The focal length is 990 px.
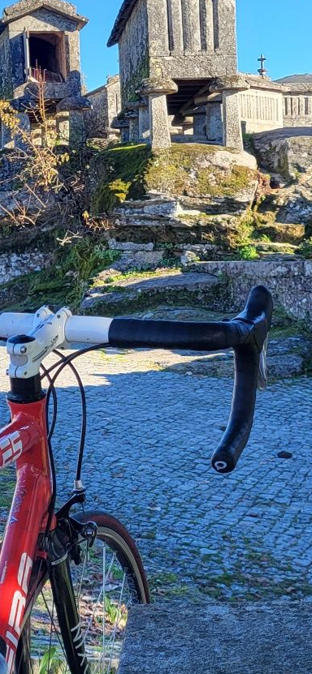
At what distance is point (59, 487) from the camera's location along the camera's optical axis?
8.18 meters

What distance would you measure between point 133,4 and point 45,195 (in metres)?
6.36

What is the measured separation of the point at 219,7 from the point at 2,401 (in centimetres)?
1889

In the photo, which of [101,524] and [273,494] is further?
[273,494]

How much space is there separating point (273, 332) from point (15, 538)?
13.8 metres

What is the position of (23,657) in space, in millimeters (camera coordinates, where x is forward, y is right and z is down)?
(2451, -334, 812)

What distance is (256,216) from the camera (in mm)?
24770

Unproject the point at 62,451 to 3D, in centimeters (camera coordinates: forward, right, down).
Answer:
(951, -90, 111)

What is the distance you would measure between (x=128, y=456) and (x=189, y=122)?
22560mm

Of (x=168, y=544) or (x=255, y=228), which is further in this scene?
(x=255, y=228)

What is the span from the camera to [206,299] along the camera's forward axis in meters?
19.4

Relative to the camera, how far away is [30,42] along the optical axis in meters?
37.2

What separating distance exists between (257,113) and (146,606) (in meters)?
35.8

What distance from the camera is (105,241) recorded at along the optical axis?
974 inches

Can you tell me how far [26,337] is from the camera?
2226 millimetres

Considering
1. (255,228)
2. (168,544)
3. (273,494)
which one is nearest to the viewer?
(168,544)

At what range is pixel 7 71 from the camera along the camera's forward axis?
1423 inches

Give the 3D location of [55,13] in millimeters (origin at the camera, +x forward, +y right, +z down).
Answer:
(35702, -3569, -11414)

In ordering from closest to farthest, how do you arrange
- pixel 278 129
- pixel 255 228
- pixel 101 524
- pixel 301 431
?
pixel 101 524
pixel 301 431
pixel 255 228
pixel 278 129

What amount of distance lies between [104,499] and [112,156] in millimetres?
19257

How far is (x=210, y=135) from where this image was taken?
28.3 meters

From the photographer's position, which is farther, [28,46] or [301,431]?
[28,46]

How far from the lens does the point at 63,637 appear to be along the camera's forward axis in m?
2.53
